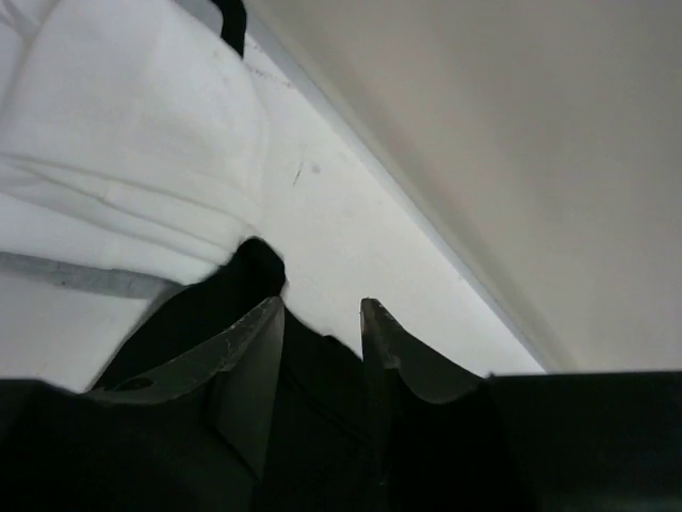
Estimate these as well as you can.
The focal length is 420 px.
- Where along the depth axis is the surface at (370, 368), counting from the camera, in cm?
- 12.0 centimetres
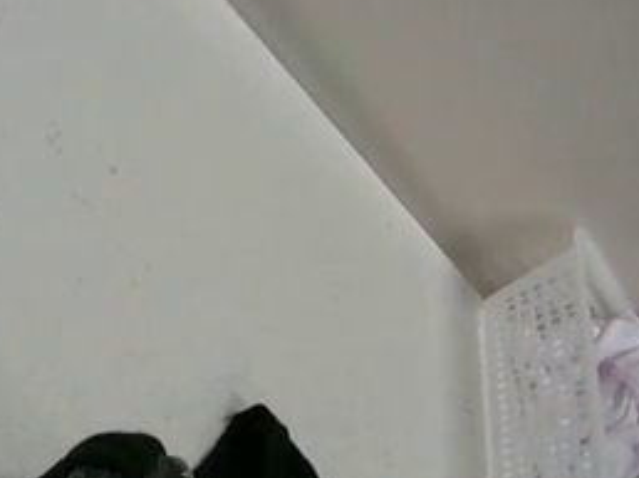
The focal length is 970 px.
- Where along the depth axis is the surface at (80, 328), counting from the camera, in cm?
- 43.4 centimetres
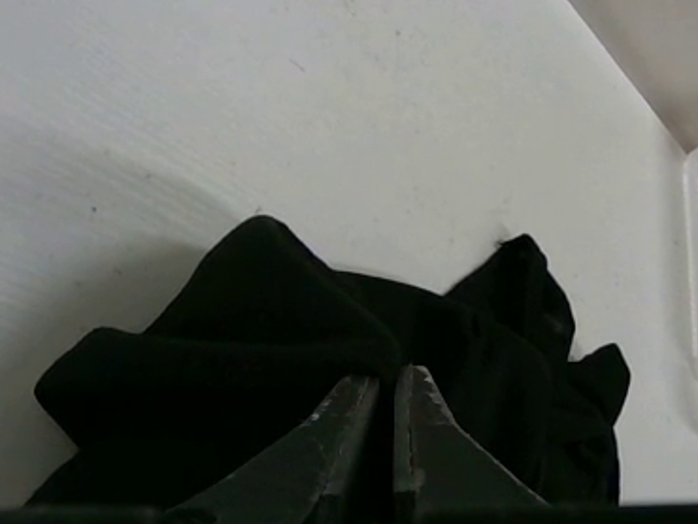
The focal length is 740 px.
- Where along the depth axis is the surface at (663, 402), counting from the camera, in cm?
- 63.2 centimetres
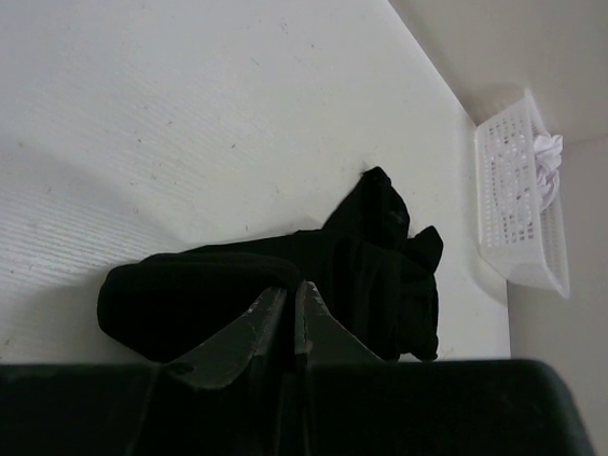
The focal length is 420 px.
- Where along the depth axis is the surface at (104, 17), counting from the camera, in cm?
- 26.1 centimetres
